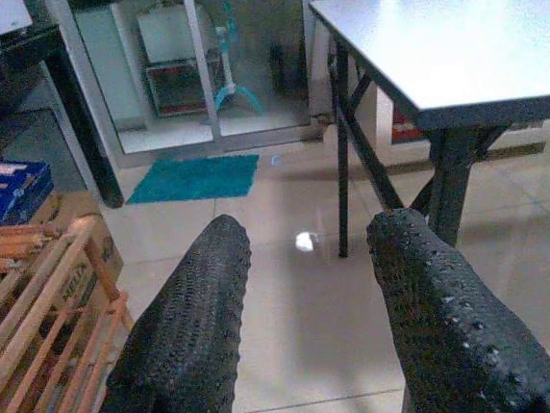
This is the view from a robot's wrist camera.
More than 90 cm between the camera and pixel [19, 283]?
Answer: No
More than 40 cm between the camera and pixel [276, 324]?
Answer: Yes
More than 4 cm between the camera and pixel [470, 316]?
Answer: Yes
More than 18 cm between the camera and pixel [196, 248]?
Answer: No
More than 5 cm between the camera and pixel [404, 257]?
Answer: Yes
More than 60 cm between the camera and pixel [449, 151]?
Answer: No
